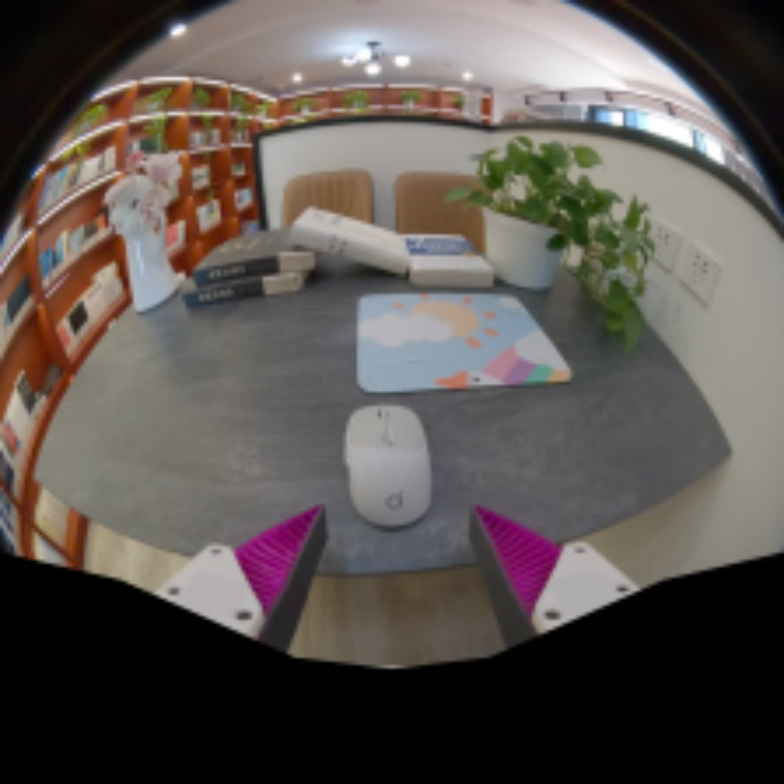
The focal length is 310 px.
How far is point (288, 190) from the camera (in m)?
1.09
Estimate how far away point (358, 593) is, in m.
0.80
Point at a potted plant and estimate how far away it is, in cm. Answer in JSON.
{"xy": [537, 211], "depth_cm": 32.9}
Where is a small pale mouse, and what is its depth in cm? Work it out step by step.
Pixel: (386, 456)
Edges: (348, 467), (428, 467)
Apparent size = 428 - 348 = 80 px
True size ≈ 5.8 cm
Depth = focal length * true size / apparent size = 310 * 5.8 / 80 = 22.5 cm
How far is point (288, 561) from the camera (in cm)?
9.9
